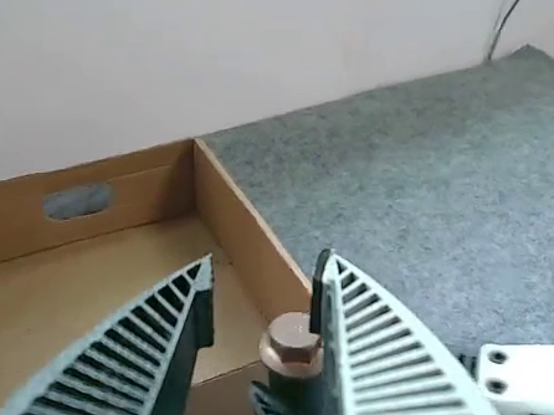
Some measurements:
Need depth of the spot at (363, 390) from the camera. approx. 7.9 cm
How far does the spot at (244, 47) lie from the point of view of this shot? approx. 50.2 cm
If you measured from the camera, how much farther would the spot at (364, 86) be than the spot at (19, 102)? approx. 19.6 cm
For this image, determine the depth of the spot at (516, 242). approx. 43.2 cm
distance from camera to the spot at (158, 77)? approx. 47.1 cm
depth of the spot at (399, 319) approx. 9.2 cm
